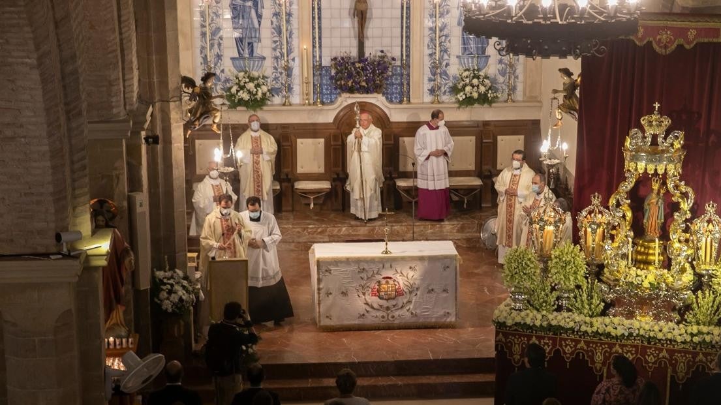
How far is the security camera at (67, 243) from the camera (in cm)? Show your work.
Edges: (54, 237), (82, 237)
Actual size ≈ 20.1 cm
Size in pixels = 82 - 54 = 28 px
Focal length ≈ 1100 px
Distance from the camera = focal length × actual size / size in pixels = 1100 × 20.1 / 28 = 789.6 cm
